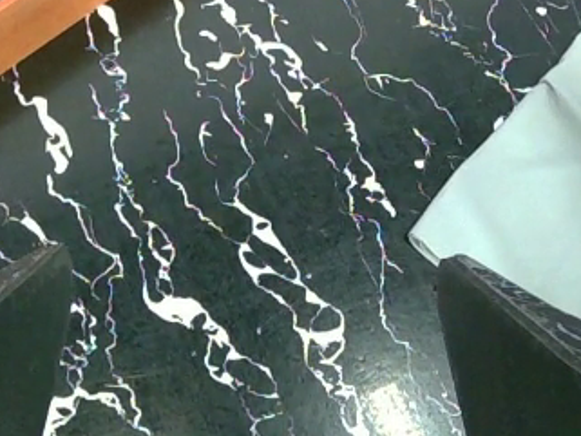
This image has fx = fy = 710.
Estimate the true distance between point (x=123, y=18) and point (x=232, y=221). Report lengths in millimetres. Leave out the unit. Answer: 149
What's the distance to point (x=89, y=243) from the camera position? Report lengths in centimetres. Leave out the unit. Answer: 38.1
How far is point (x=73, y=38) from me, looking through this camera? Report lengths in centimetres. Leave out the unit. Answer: 42.2
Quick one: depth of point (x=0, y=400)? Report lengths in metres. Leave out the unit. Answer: 0.107
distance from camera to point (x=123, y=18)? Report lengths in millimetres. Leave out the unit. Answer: 428
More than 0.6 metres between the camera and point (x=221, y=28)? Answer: no
